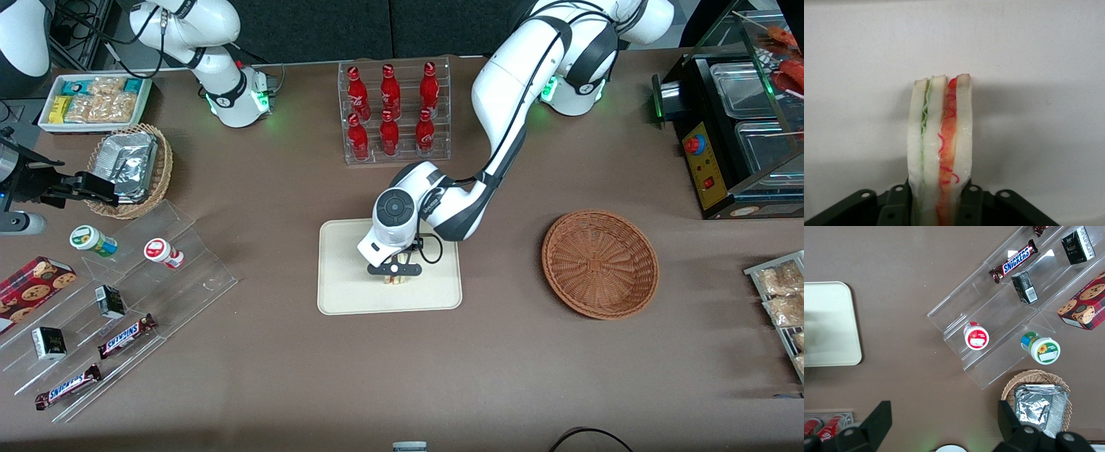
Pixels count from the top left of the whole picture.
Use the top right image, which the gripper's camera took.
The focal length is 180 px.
The sandwich seen at (940, 150) — depth (cm)?
10.8 centimetres
Figure out whether the surface at (848, 44) or the surface at (1042, 138) is nearer the camera.
The surface at (848, 44)
Estimate depth: the surface at (1074, 51). [cm]
17.4 centimetres
10 centimetres — is the surface at (1082, 157) closer than that to the camera? True or false?
False
